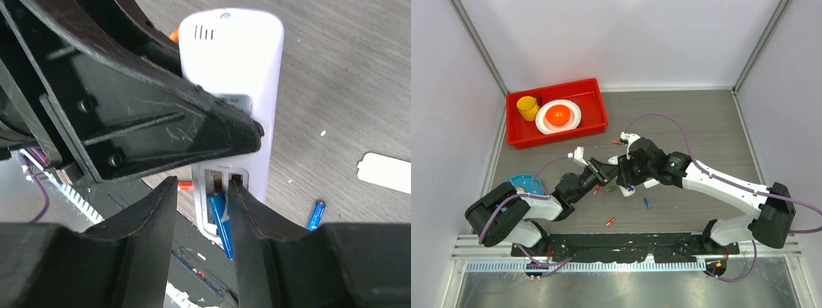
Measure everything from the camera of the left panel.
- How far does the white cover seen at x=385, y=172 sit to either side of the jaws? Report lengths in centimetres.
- My estimate is 17.3 centimetres to the right.
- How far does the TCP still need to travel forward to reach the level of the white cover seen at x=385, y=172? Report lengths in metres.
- Approximately 0.057 metres.
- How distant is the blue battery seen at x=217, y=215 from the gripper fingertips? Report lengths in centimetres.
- 2.0 centimetres in a straight line.
